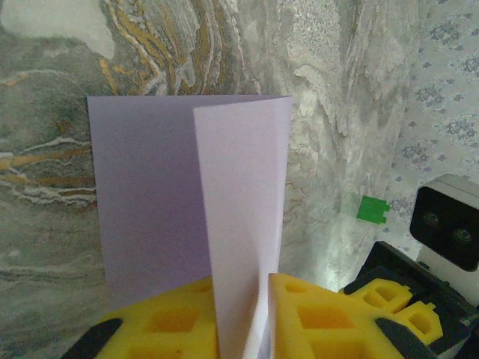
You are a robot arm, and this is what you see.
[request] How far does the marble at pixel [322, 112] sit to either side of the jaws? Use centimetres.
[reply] It's 4.9cm right.
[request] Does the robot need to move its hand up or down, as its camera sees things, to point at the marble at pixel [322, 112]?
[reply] Up, in the image.
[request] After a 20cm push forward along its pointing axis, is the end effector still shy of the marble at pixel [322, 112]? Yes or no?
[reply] no
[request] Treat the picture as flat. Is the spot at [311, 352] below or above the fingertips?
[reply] In the picture, the spot at [311, 352] is below the fingertips.
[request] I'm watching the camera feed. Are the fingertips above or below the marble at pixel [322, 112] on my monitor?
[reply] The fingertips appear below the marble at pixel [322, 112] in the photo.
